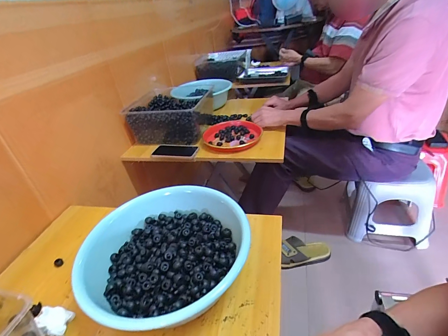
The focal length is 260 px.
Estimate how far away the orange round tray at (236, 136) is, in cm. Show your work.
Opposite edges: (202, 139), (262, 133)
True size parallel to the image plane ~ 22.2 cm
Size in the image = sqrt((262 - 202)**2 + (139 - 133)**2) = 60 px
Depth = focal length * true size / size in the image = 260 * 22.2 / 60 = 96.2 cm
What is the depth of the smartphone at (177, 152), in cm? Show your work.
Opposite edges: (152, 151), (196, 153)
True size parallel to the image plane ~ 15.6 cm
Size in the image = sqrt((196 - 152)**2 + (153 - 151)**2) = 44 px
Depth = focal length * true size / size in the image = 260 * 15.6 / 44 = 92.2 cm
